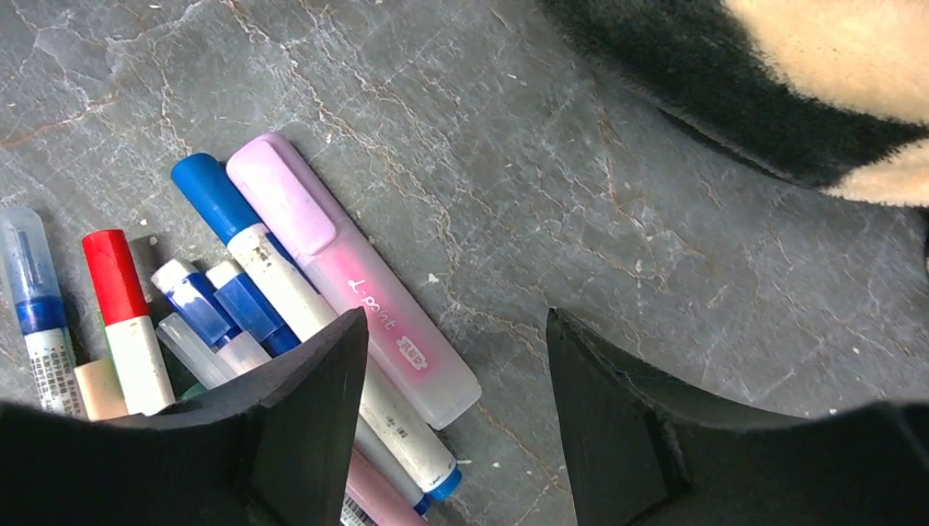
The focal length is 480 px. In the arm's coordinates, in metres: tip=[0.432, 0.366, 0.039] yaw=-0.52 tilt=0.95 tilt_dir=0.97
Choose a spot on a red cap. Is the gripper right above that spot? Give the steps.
Red cap: pixel (112, 274)
Going straight down, the gripper lands at: (450, 314)
Error right in the picture ≈ -0.110 m
Error up in the picture ≈ 0.014 m
Picture right, in the arm's axes = (cos(yaw), sin(yaw)) = (cos(-0.52), sin(-0.52)) = (0.868, -0.497)
Picture up, in the arm's axes = (-sin(yaw), cos(yaw)) = (0.497, 0.868)
Move = error right · picture right + error up · picture up = -0.110 · (0.868, -0.497) + 0.014 · (0.497, 0.868) = (-0.089, 0.067) m
Target = tip + move = (0.432, 0.366) + (-0.089, 0.067) = (0.343, 0.433) m
Length of the move = √((-0.089)² + 0.067²) = 0.111 m
Lined up (within 0.02 m)? 0.111 ≥ 0.02, so no
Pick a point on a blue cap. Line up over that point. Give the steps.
Blue cap: pixel (210, 192)
Going straight down, the gripper lands at: (450, 314)
Error right in the picture ≈ -0.080 m
Error up in the picture ≈ 0.042 m
Picture right, in the arm's axes = (cos(yaw), sin(yaw)) = (cos(-0.52), sin(-0.52)) = (0.868, -0.497)
Picture up, in the arm's axes = (-sin(yaw), cos(yaw)) = (0.497, 0.868)
Move = error right · picture right + error up · picture up = -0.080 · (0.868, -0.497) + 0.042 · (0.497, 0.868) = (-0.049, 0.076) m
Target = tip + move = (0.432, 0.366) + (-0.049, 0.076) = (0.383, 0.442) m
Length of the move = √((-0.049)² + 0.076²) = 0.090 m
Lined up before moving (within 0.02 m)? 0.090 ≥ 0.02, so no
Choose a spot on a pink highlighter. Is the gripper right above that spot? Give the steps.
Pink highlighter: pixel (363, 296)
Going straight down, the gripper lands at: (450, 314)
Error right in the picture ≈ -0.030 m
Error up in the picture ≈ 0.007 m
Picture right, in the arm's axes = (cos(yaw), sin(yaw)) = (cos(-0.52), sin(-0.52)) = (0.868, -0.497)
Picture up, in the arm's axes = (-sin(yaw), cos(yaw)) = (0.497, 0.868)
Move = error right · picture right + error up · picture up = -0.030 · (0.868, -0.497) + 0.007 · (0.497, 0.868) = (-0.023, 0.021) m
Target = tip + move = (0.432, 0.366) + (-0.023, 0.021) = (0.409, 0.387) m
Length of the move = √((-0.023)² + 0.021²) = 0.031 m
Lined up (within 0.02 m)? 0.031 ≥ 0.02, so no
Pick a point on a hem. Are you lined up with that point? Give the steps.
Hem: pixel (767, 77)
Going straight down, the gripper lands at: (450, 314)
Error right in the picture ≈ 0.070 m
Error up in the picture ≈ 0.059 m
Picture right, in the arm's axes = (cos(yaw), sin(yaw)) = (cos(-0.52), sin(-0.52)) = (0.868, -0.497)
Picture up, in the arm's axes = (-sin(yaw), cos(yaw)) = (0.497, 0.868)
Move = error right · picture right + error up · picture up = 0.070 · (0.868, -0.497) + 0.059 · (0.497, 0.868) = (0.090, 0.016) m
Target = tip + move = (0.432, 0.366) + (0.090, 0.016) = (0.522, 0.382) m
Length of the move = √(0.090² + 0.016²) = 0.091 m
Lined up (within 0.02 m)? 0.091 ≥ 0.02, so no
